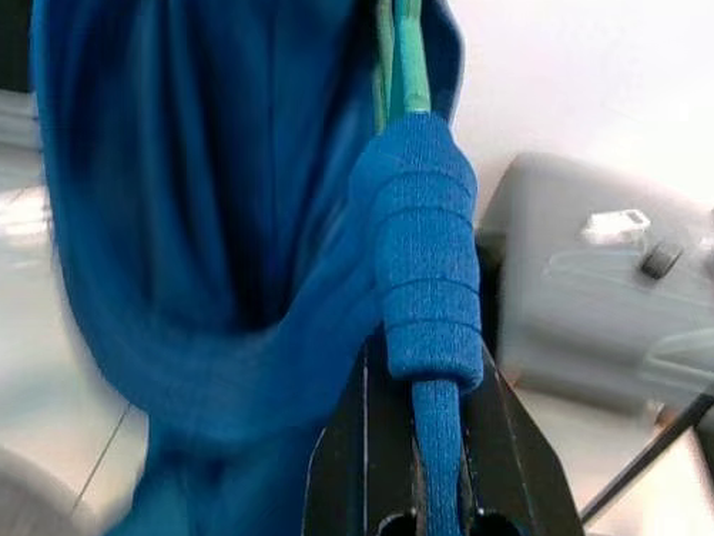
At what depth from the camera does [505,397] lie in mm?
80

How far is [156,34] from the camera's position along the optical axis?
0.141m

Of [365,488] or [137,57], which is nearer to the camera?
[365,488]

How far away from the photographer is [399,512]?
6.4 centimetres

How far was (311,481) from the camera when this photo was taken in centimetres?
7.1

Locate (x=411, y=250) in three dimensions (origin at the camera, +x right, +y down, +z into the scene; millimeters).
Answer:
(8, -3, 83)

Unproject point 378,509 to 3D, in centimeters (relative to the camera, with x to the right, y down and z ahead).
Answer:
(0.2, 2.7, 6.4)

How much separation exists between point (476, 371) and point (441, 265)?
0.015m

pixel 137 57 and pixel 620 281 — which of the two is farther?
pixel 620 281

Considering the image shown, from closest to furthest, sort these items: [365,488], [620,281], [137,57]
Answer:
[365,488] < [137,57] < [620,281]

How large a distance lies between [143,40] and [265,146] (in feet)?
0.127

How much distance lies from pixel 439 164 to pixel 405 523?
0.172 ft

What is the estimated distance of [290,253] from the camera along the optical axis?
16.0 cm

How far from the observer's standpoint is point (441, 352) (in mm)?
75

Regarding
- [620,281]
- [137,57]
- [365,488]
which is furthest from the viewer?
[620,281]

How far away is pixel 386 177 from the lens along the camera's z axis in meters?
0.091

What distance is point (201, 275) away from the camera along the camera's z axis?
155 mm

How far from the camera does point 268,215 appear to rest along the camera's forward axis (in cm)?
16.0

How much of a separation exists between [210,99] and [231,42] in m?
0.015

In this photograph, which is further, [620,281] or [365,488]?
[620,281]

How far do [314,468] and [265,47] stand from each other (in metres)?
0.114

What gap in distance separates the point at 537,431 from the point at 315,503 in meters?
0.031

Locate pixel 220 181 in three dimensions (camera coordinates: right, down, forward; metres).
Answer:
(-0.037, -0.024, 0.157)
